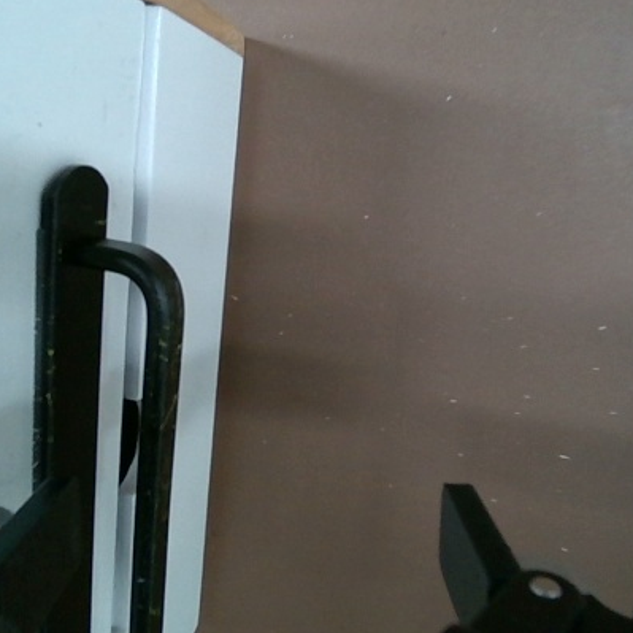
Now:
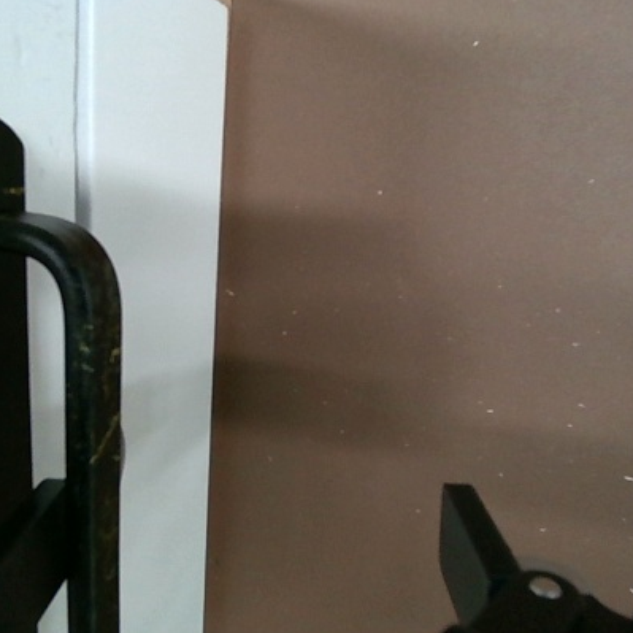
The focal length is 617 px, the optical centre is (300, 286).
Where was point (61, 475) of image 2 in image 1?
[117, 442]
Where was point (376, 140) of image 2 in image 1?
[364, 173]
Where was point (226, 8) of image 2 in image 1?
[241, 58]
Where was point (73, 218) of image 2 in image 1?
[131, 238]
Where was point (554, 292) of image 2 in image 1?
[506, 303]
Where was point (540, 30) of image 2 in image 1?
[500, 91]
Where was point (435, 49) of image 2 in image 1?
[415, 101]
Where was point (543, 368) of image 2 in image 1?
[496, 366]
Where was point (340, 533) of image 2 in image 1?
[323, 505]
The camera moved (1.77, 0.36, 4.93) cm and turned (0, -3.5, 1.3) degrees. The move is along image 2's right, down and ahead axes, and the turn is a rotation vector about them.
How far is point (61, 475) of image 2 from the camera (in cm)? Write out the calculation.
Match in image 1: (117, 442)
Lens distortion: small
Without the rotation = (117, 442) rotated by (0, 3.5, -1.3) degrees = (161, 443)
Shift in x = 161 − 61 = 100 px
Pixels from centre = 161 − 300 = -139 px
Depth = (focal length × move right − pixels from centre × move ahead) ÷ shift = (617 × 1.77 − (-139) × 4.93) ÷ 100 = (1092.09 − (-685.27)) ÷ 100 = 1777.36 ÷ 100 = 17.8 cm
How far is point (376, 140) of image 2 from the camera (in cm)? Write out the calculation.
Match in image 1: (364, 173)
Lens distortion: small
Without the rotation = (364, 173) rotated by (0, 3.5, -1.3) degrees = (400, 170)
Shift in y = 170 − 140 = 30 px
Pixels from centre = 170 − 286 = -116 px
Depth = (focal length × move down − pixels from centre × move ahead) ÷ shift = (617 × 0.36 − (-116) × 4.93) ÷ 30 = (222.12 − (-571.88)) ÷ 30 = 794 ÷ 30 = 26.5 cm
